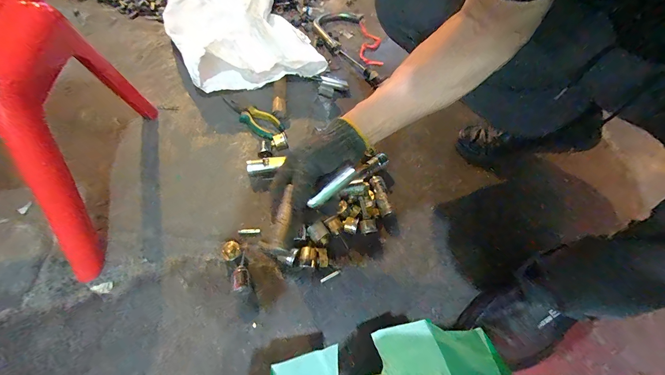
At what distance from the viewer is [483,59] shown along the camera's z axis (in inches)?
13.94

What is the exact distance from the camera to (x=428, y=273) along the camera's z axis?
0.483 m

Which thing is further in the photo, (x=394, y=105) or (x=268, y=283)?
(x=268, y=283)

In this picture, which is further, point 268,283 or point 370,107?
point 268,283

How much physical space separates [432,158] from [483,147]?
10.6 cm

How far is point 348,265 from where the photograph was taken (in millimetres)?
483

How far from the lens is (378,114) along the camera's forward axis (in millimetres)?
390

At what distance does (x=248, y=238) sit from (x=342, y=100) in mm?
394

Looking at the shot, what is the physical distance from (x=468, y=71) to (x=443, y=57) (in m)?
0.037

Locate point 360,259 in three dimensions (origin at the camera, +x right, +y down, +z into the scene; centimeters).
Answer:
(4.7, 12.0, 49.0)

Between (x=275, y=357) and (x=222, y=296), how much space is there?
118 millimetres

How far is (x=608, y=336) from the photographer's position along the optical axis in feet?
1.462

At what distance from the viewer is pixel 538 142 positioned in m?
0.563

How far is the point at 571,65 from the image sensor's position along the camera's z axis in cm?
54.0

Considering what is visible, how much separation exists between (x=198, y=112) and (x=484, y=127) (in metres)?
0.608

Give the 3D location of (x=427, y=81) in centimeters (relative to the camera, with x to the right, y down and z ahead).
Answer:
(12.0, -13.4, 37.3)

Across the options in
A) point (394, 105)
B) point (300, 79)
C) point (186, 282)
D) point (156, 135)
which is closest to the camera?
point (394, 105)

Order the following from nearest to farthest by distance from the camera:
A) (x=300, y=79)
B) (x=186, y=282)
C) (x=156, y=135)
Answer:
(x=186, y=282) → (x=156, y=135) → (x=300, y=79)

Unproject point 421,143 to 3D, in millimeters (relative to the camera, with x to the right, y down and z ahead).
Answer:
(190, -94, 631)

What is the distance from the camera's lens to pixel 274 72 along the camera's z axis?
0.683 m

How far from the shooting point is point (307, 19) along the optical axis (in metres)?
0.938

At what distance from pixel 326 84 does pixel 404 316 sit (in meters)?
0.526

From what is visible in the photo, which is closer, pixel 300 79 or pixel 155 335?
pixel 155 335
